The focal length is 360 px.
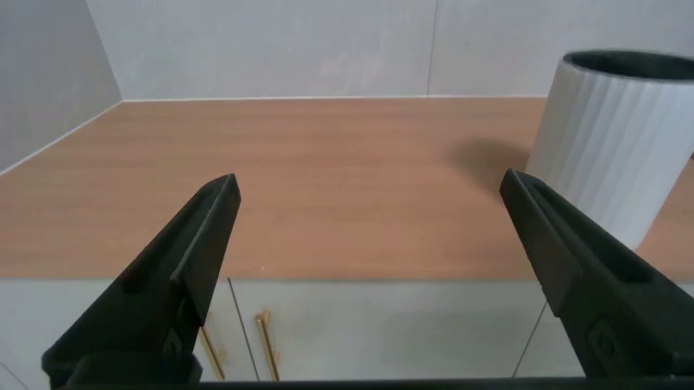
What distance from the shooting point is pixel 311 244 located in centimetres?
39.8

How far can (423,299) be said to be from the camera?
39.8 cm

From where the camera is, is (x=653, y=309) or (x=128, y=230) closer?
(x=653, y=309)

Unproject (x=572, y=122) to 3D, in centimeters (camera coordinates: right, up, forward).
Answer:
(22.0, 7.3, 33.9)

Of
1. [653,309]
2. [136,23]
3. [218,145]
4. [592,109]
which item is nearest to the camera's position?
[653,309]

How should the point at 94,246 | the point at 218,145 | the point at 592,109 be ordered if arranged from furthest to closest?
the point at 218,145 → the point at 94,246 → the point at 592,109

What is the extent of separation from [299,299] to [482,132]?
1.520 ft

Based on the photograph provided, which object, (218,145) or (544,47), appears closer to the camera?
(218,145)

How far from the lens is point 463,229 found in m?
0.415

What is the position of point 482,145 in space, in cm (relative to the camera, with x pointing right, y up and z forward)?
(23.6, 9.1, 60.8)

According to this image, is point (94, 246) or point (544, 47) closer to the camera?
point (94, 246)

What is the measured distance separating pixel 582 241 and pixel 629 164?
307mm

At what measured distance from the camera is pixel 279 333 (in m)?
0.438

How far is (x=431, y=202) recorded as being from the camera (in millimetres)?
464

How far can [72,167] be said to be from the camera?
0.567 m

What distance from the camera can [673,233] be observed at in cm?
40.7

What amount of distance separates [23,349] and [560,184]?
684 millimetres

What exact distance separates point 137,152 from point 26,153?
0.188m

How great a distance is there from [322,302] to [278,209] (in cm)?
13.2

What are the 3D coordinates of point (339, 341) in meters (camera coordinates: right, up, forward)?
(-0.006, -0.182, 0.449)

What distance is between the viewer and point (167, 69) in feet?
2.632

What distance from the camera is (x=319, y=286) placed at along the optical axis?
0.385 metres

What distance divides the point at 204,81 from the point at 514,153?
0.679 m
